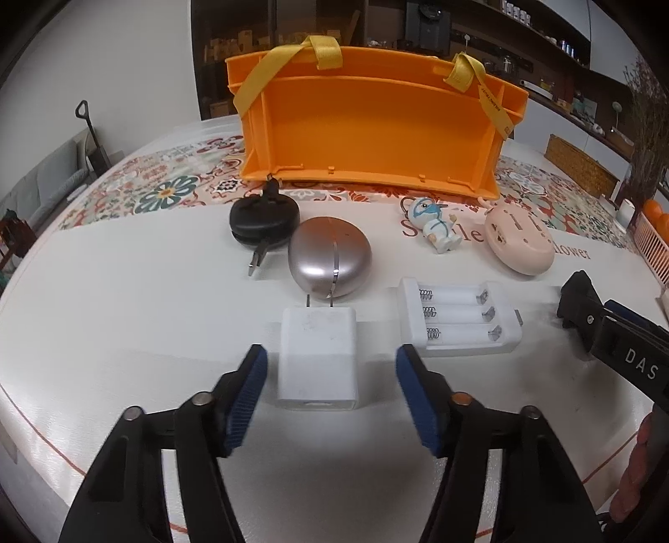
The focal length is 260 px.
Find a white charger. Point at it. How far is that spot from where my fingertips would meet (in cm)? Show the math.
Where the fingertips would meet: at (331, 351), depth ≈ 13.1 cm
White charger: at (318, 358), depth ≈ 10.9 cm
Forward = object depth − fingertip depth = 10.9 − 13.1 = -2.2 cm
Right of the fingertips ≈ -0.5 cm
Down from the fingertips ≈ -0.2 cm
Distance = √(forward² + right² + down²) = √((-2.2)² + (-0.5)² + (-0.2)²) = 2.3 cm
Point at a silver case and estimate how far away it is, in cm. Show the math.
Pixel: (329, 262)
Opposite edges: (289, 242), (368, 275)
Apparent size = √((368 − 289)² + (275 − 242)²) = 86 px
True size ≈ 5.1 cm
Depth = focal length × true size / apparent size = 260 × 5.1 / 86 = 15.4 cm
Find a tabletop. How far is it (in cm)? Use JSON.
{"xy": [124, 313], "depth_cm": 14.4}
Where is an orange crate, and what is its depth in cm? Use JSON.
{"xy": [367, 121], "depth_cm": 20.3}
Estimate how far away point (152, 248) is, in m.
0.192
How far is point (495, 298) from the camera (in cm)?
13.9
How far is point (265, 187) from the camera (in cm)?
20.4
